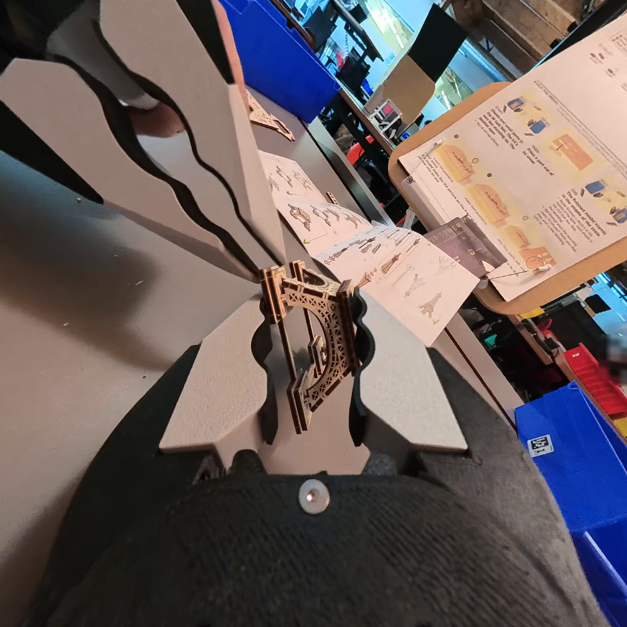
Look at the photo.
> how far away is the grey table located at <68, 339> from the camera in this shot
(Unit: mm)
116 mm
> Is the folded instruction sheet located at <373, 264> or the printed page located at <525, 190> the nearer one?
the folded instruction sheet
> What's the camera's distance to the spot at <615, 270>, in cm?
490.6 cm
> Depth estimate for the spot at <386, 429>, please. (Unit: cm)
6.6 cm
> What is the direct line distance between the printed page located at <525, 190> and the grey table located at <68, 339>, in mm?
552 mm
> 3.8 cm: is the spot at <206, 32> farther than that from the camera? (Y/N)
Y
